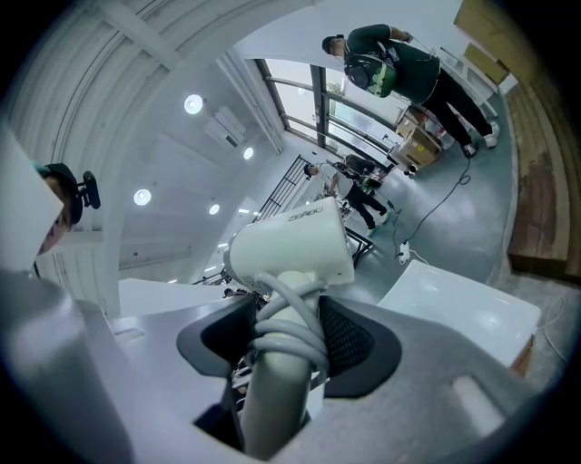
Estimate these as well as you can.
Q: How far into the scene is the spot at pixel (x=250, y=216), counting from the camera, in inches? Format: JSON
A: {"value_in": 276.4}
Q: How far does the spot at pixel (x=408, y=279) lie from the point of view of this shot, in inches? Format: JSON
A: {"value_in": 13.1}
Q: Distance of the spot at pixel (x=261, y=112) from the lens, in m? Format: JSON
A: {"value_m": 3.953}
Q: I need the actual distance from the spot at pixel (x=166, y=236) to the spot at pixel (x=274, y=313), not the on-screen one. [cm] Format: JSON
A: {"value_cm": 704.1}
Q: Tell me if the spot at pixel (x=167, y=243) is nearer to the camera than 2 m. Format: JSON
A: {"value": false}
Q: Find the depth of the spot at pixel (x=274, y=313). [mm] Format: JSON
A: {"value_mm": 92}
